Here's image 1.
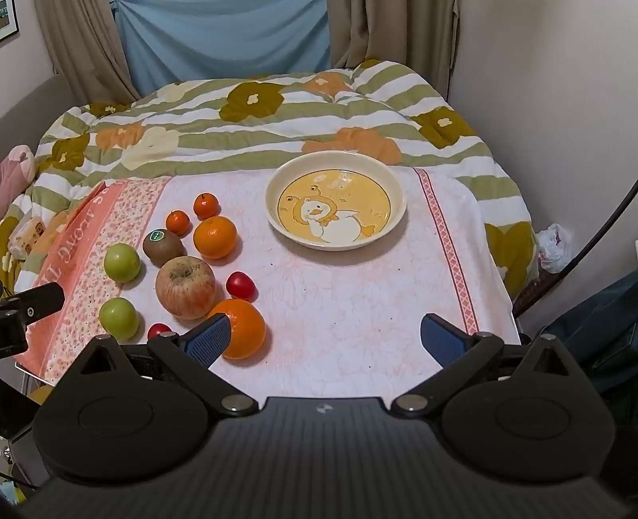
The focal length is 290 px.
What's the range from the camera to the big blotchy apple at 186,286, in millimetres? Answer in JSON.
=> {"result_mm": 284}
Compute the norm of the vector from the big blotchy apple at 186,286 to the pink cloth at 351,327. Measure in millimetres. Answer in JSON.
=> {"result_mm": 183}
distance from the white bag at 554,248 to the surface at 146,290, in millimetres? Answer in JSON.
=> {"result_mm": 1000}
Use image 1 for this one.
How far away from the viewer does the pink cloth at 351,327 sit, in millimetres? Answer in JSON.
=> {"result_mm": 317}
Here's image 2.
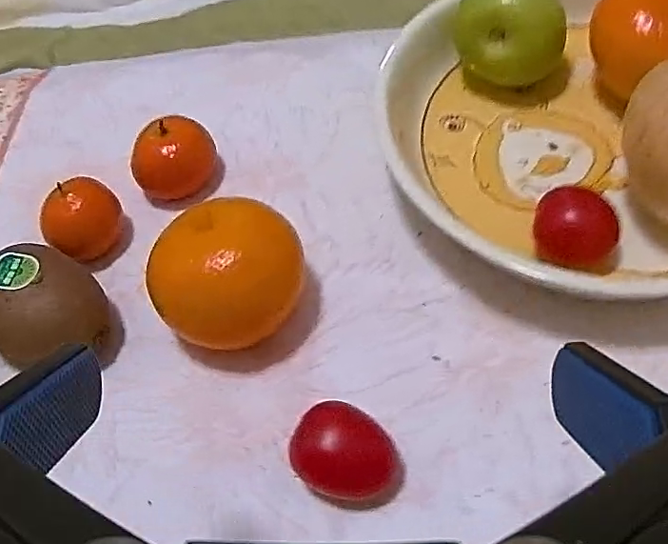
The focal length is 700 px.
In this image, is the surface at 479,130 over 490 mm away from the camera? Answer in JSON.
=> {"result": false}
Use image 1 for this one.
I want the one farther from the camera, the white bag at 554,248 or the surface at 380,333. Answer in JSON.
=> {"result": "white bag at 554,248"}
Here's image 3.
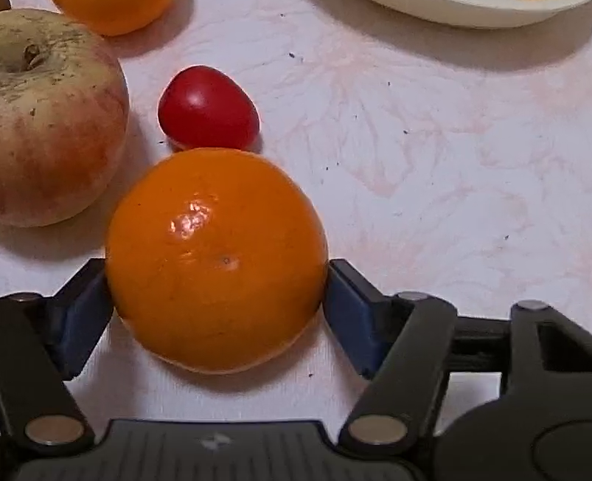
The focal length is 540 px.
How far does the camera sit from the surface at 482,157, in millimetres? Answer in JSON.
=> {"result_mm": 205}
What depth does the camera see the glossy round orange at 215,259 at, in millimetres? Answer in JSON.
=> {"result_mm": 119}
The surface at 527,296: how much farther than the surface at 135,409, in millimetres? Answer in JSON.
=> {"result_mm": 24}
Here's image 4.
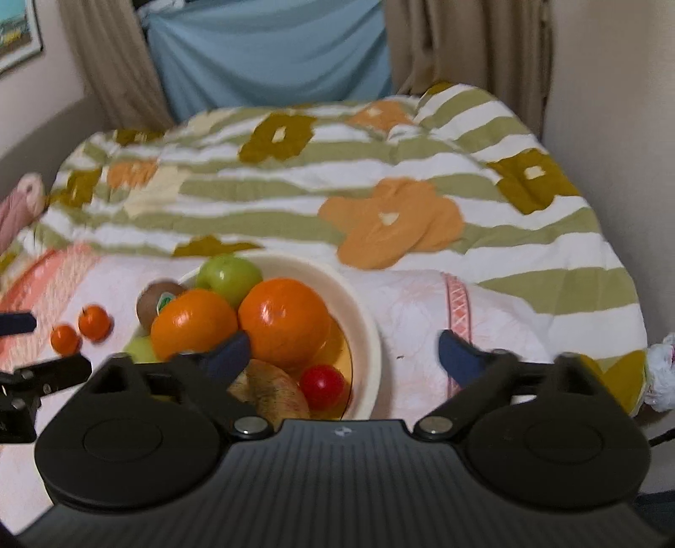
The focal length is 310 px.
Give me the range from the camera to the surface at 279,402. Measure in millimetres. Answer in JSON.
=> {"result_mm": 138}
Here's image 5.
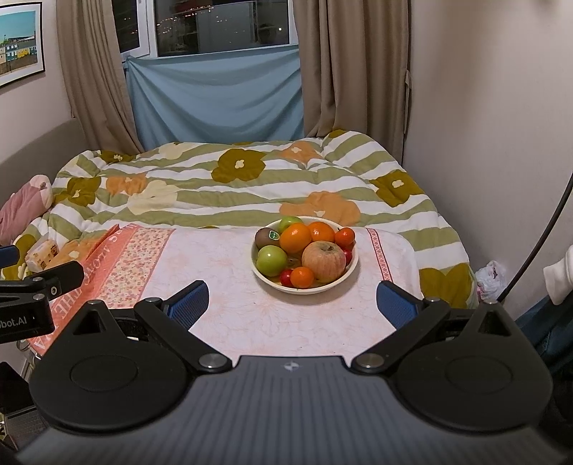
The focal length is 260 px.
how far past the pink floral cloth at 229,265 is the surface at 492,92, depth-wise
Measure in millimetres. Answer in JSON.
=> {"result_mm": 176}
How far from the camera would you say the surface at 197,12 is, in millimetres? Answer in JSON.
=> {"result_mm": 1219}
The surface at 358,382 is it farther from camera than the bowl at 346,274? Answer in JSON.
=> {"result": false}
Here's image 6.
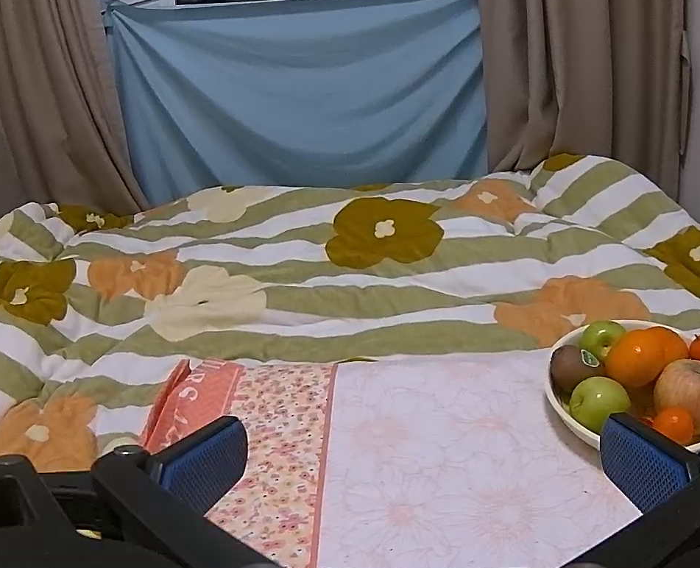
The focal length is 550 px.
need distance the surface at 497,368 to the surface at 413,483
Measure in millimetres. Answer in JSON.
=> {"result_mm": 173}
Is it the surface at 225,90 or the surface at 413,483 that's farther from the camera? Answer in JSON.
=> {"result": "surface at 225,90"}
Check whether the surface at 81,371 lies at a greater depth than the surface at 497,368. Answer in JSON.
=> {"result": true}
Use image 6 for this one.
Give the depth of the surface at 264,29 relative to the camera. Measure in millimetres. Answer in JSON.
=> {"result_mm": 1533}
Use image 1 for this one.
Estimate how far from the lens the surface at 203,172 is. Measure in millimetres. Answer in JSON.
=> {"result_mm": 822}
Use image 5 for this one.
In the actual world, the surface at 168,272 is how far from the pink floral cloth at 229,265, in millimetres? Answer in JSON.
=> {"result_mm": 127}
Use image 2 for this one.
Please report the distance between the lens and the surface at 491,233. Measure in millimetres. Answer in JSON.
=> {"result_mm": 279}
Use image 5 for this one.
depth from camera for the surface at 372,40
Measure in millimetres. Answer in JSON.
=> {"result_mm": 1187}
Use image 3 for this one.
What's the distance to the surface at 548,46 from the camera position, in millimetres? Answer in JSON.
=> {"result_mm": 232}
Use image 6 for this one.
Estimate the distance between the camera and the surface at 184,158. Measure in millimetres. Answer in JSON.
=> {"result_mm": 1731}
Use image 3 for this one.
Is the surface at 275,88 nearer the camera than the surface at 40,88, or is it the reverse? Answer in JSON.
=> {"result": "surface at 40,88"}
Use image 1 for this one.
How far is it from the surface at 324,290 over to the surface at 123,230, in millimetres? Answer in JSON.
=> {"result_mm": 357}
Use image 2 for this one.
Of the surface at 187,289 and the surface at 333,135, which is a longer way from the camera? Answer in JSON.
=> {"result": "surface at 333,135"}
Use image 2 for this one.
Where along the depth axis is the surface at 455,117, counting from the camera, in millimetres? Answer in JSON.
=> {"result_mm": 319}
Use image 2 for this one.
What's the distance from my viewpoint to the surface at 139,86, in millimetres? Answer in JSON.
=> {"result_mm": 375}
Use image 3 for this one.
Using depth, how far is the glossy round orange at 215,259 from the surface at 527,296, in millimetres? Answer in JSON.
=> {"result_mm": 121}
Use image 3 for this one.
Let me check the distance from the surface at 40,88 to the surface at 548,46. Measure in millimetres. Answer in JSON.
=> {"result_mm": 221}
